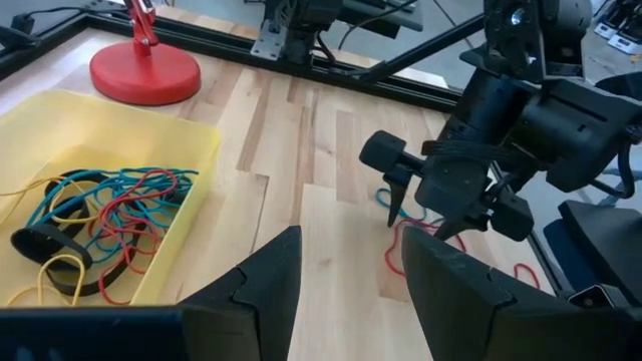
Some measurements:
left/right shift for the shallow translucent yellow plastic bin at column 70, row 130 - 29.6 centimetres to the left.
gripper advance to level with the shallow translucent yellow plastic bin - 26.3 centimetres.
